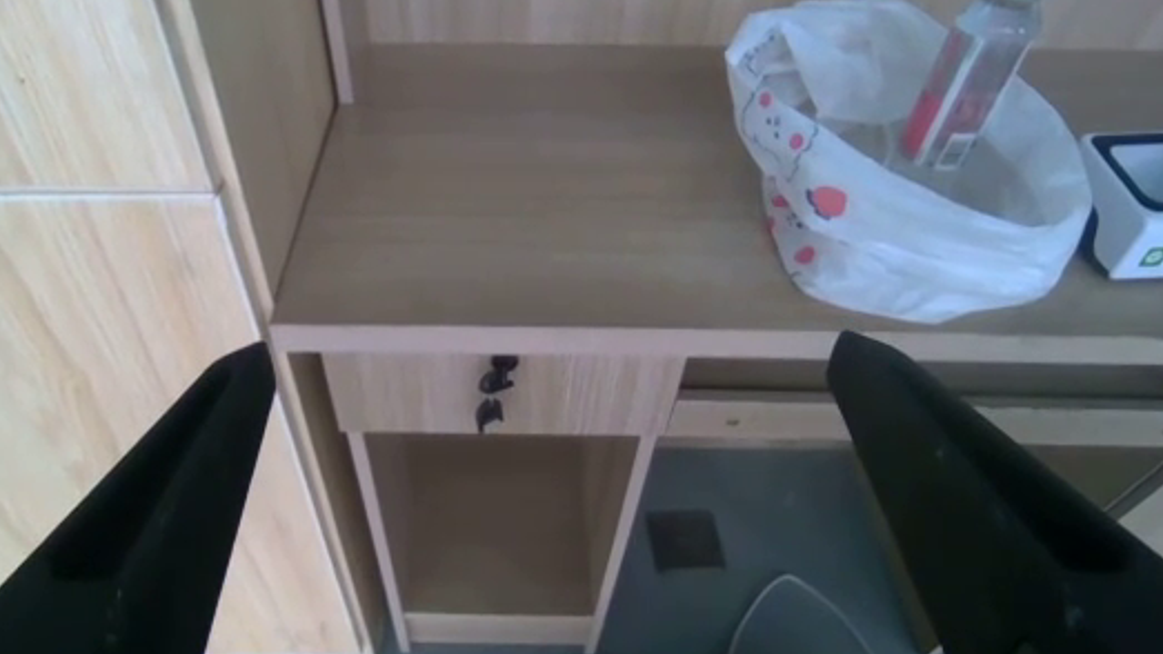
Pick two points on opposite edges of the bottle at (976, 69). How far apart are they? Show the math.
Physical span ≈ 5.5 cm
Opposite edges: (942, 49), (1005, 86)
Span in pixels = sqrt((1005 - 942)^2 + (86 - 49)^2) = 73 px
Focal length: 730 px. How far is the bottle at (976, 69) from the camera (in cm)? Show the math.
Depth = focal length * physical span / span in pixels = 730 * 5.5 / 73 = 55.0 cm
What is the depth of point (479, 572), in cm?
103.0
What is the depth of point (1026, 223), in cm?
53.6
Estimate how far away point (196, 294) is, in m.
0.514
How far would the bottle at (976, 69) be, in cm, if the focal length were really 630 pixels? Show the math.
Depth = focal length * physical span / span in pixels = 630 * 5.5 / 73 = 47.5 cm
